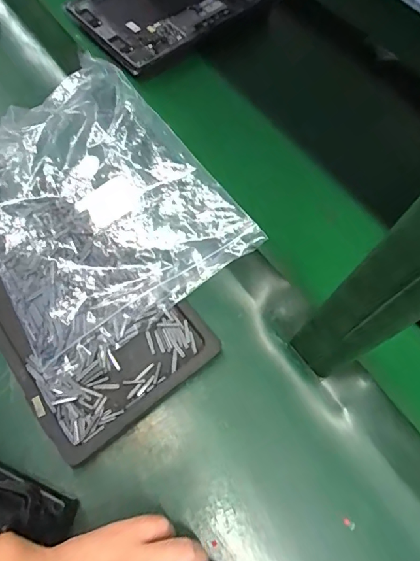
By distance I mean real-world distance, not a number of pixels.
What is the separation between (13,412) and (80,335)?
0.085 m

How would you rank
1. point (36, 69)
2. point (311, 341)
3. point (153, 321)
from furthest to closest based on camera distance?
point (36, 69) → point (153, 321) → point (311, 341)

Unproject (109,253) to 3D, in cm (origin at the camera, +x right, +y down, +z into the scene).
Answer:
(-9.5, -2.6, 39.6)

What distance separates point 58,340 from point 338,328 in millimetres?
228

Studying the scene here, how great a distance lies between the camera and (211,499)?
14.08 inches

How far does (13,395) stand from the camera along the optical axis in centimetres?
37.1

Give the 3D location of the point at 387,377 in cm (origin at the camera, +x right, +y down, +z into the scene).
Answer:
(14.9, 8.1, 39.1)

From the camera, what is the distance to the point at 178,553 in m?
0.297

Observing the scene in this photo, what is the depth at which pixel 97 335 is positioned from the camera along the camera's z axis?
1.245 ft

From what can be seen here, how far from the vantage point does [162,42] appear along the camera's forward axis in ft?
1.737

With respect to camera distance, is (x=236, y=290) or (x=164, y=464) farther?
(x=236, y=290)

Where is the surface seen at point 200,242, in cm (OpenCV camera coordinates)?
(-1.1, -3.7, 39.7)

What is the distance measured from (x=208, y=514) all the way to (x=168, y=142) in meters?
0.333

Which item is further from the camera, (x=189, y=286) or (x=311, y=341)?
(x=189, y=286)

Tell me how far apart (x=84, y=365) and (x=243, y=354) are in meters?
0.141

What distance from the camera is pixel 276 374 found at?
0.394m

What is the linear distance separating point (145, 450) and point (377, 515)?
7.27 inches

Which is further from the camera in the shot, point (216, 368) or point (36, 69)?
point (36, 69)

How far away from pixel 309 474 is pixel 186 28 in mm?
536

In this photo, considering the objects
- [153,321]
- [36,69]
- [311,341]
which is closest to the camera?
[311,341]

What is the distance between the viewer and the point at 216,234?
395 millimetres

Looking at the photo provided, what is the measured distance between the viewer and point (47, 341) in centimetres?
37.0

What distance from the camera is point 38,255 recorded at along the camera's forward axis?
1.265ft
